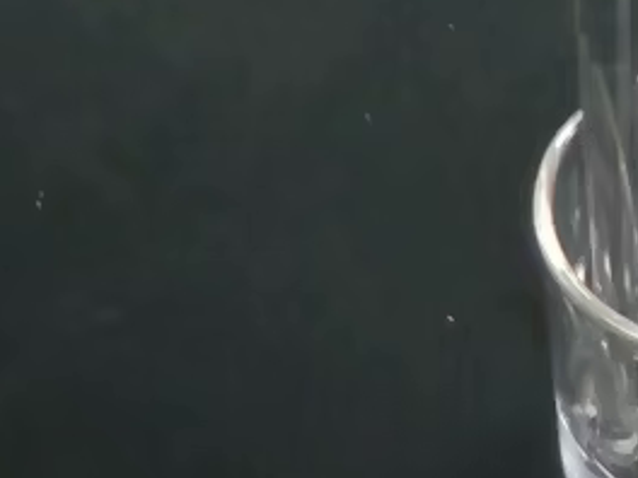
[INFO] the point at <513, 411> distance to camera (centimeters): 34.7
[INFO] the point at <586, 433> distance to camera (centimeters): 28.6
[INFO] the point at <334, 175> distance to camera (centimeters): 39.9
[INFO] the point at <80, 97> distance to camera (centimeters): 43.2
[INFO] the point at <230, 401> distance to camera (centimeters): 36.2
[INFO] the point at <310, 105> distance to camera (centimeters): 41.6
